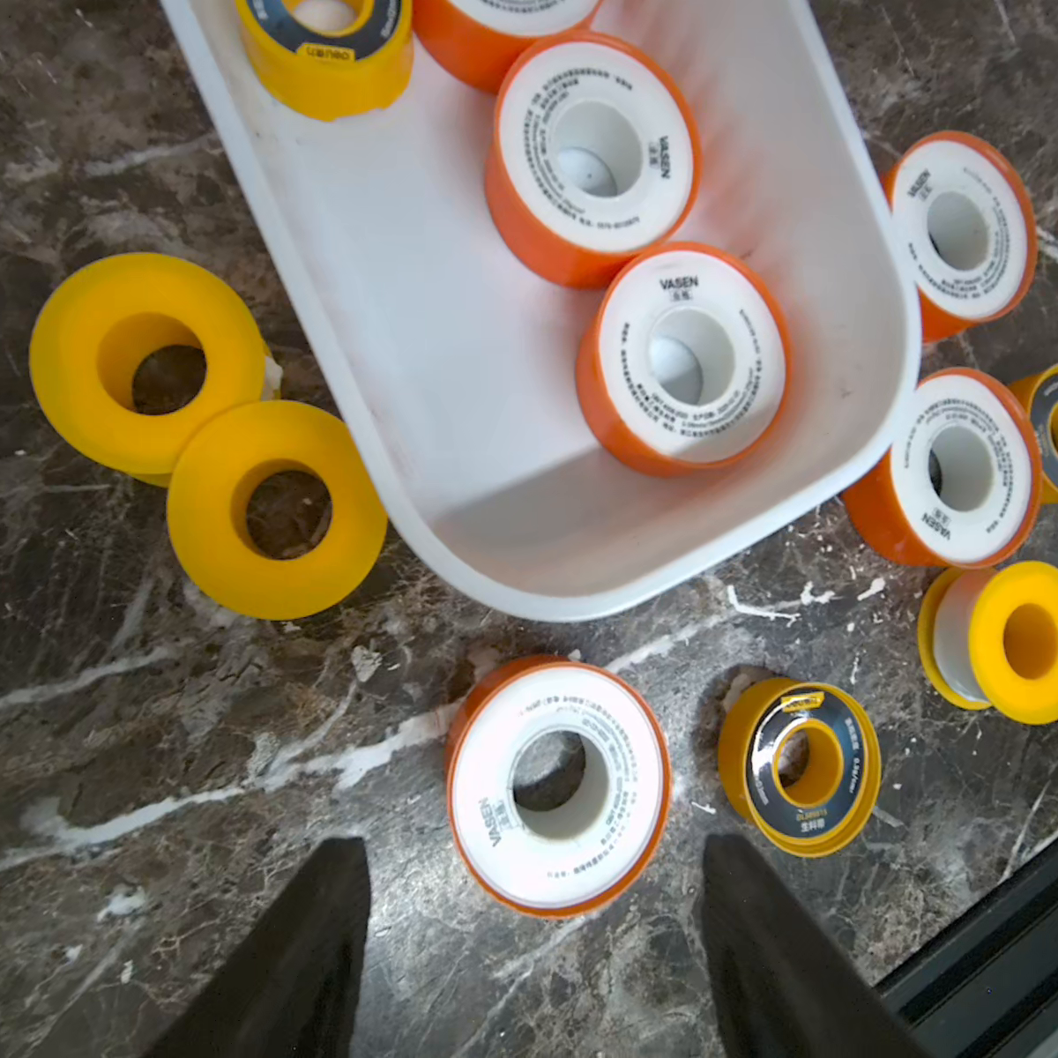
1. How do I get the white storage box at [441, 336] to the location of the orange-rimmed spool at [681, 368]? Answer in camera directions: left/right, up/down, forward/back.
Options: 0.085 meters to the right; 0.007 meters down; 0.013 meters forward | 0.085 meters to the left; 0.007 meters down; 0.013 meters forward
0.085 meters to the right; 0.007 meters down; 0.013 meters forward
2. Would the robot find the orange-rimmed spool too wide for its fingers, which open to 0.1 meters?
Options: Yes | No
No
